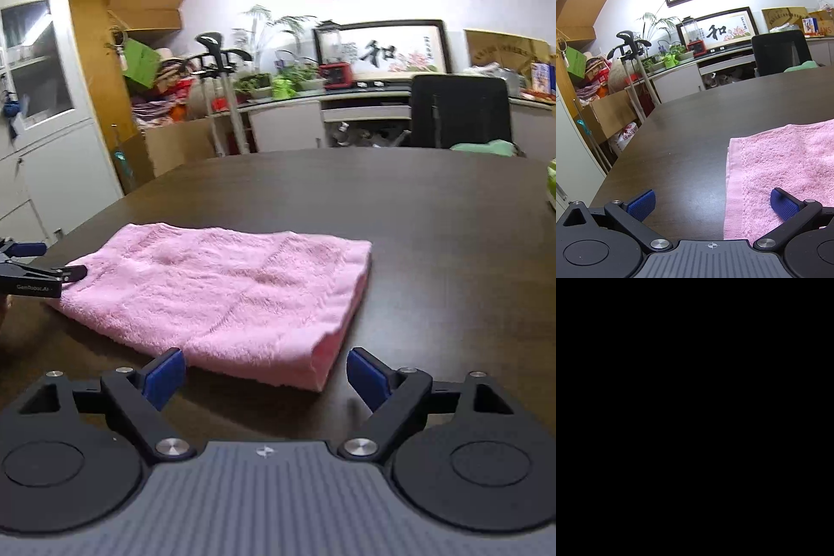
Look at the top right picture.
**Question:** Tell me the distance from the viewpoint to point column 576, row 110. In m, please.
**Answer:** 1.420 meters

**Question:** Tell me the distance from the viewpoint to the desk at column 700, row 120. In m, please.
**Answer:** 0.375 meters

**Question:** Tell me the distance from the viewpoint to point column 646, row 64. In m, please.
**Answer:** 1.577 meters

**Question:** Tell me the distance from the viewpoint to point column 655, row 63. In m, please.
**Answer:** 1.614 meters

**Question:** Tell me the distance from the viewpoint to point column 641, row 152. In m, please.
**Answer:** 0.338 meters

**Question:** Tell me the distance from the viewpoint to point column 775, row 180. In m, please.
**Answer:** 0.161 meters

